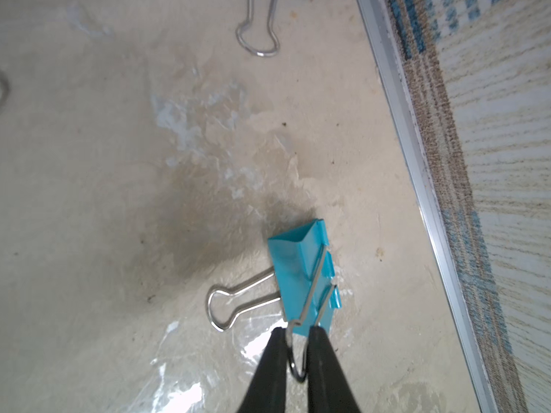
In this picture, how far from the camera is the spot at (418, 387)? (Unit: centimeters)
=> 18 centimeters
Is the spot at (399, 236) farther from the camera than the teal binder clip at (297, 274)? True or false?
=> True
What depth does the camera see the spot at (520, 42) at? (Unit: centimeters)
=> 13 centimeters
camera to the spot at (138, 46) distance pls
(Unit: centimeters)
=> 11 centimeters
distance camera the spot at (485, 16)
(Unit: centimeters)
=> 14 centimeters
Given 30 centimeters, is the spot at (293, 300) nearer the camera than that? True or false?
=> True
